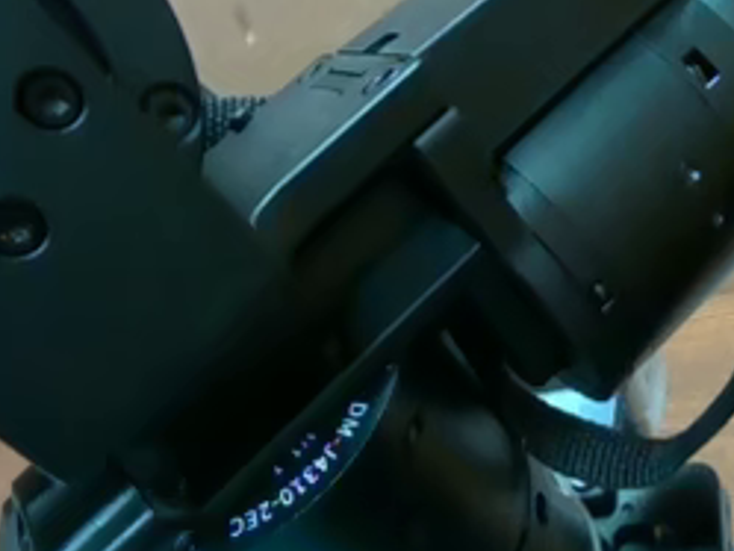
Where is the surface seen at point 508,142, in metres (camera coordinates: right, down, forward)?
(0.022, -0.020, 0.146)

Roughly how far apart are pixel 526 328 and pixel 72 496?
7.3 centimetres

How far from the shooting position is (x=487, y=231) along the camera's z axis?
0.14 meters

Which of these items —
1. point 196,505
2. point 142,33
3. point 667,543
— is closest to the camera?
point 142,33

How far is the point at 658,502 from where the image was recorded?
0.707ft

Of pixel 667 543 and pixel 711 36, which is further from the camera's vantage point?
pixel 667 543

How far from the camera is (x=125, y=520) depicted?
0.480 ft

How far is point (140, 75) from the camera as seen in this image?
11.4cm

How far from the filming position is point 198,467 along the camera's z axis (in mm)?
142

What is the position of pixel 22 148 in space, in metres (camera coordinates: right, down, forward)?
(-0.035, -0.013, 0.111)

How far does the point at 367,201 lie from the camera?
14.3 centimetres

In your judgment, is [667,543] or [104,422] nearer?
[104,422]

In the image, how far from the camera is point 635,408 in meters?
0.19

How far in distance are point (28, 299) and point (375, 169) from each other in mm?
48

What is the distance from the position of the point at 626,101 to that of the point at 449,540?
0.249 ft

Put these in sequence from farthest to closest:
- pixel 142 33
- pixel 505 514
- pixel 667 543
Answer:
pixel 667 543, pixel 505 514, pixel 142 33

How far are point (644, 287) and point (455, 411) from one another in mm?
36

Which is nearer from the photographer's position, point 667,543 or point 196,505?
point 196,505

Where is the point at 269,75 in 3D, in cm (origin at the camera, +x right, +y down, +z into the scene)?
(-5.5, -12.2, 62.5)

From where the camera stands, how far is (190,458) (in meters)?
0.14

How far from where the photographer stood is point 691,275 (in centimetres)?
14.9

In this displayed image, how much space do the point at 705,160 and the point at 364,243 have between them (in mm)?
55

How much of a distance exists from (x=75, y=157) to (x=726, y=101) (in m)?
0.10
